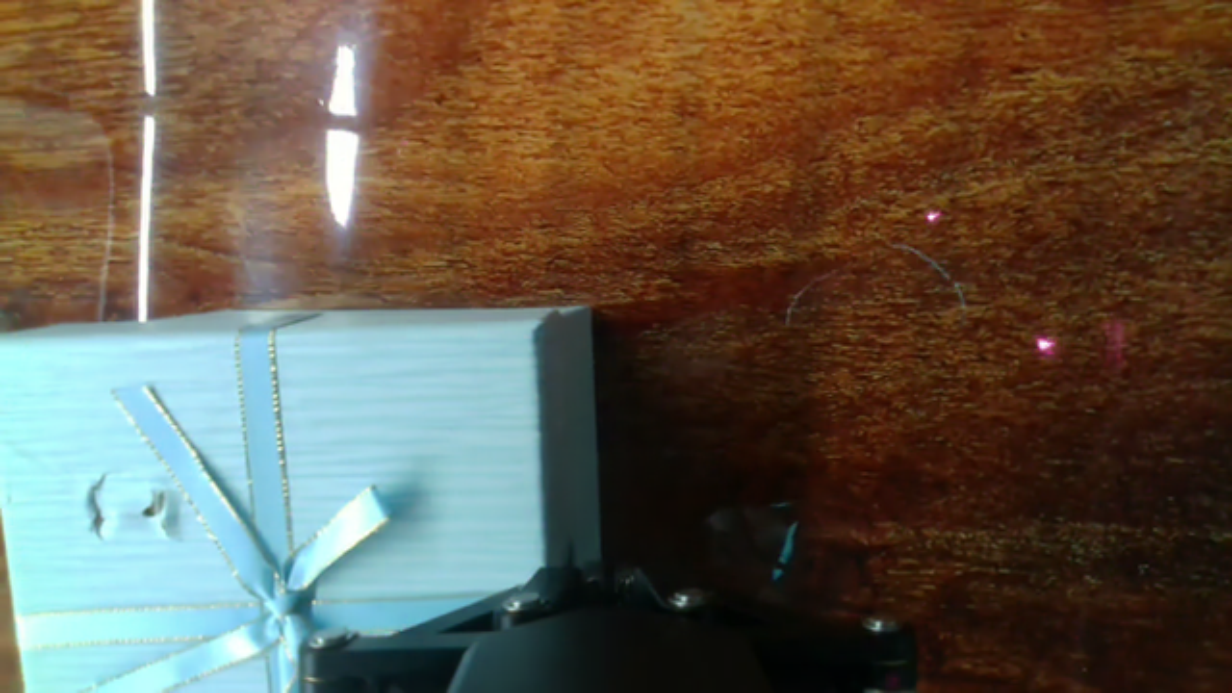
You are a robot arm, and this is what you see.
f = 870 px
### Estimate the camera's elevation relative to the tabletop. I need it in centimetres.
27.8 centimetres

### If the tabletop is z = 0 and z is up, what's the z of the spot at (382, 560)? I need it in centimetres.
8.5 centimetres

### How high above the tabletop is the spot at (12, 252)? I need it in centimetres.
0.0 centimetres

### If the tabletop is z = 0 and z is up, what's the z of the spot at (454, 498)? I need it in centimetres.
8.0 centimetres

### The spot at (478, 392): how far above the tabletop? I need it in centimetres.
7.7 centimetres

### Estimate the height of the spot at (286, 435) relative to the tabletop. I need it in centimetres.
8.9 centimetres

